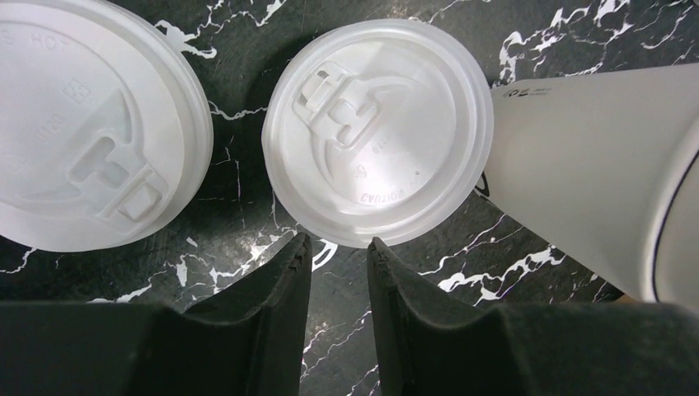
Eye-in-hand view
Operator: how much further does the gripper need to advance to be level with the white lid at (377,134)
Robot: 3.0 cm
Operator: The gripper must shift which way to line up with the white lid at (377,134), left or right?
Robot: right
